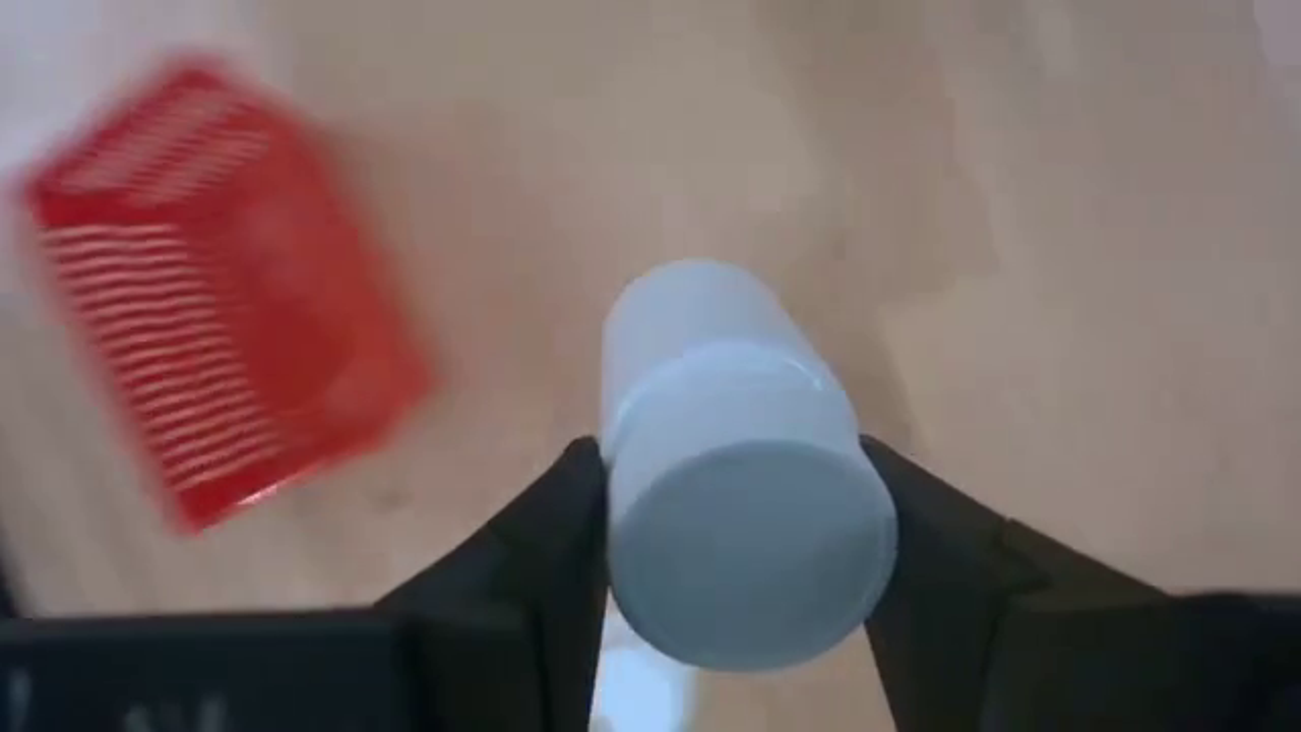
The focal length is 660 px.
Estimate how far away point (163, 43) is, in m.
0.293
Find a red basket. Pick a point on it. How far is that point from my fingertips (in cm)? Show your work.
Where the fingertips would meet: at (711, 480), depth ~ 10.9 cm
Red basket: at (224, 285), depth ~ 29.3 cm
Ahead = object depth - fingertip depth = 29.3 - 10.9 = 18.4 cm
Right of the fingertips ~ -20.0 cm
Down from the fingertips ~ -5.6 cm
Total distance = sqrt(ahead**2 + right**2 + down**2) = sqrt(18.4**2 + (-20.0)**2 + (-5.6)**2) = 27.7 cm
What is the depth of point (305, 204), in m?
0.288
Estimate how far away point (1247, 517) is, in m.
0.233
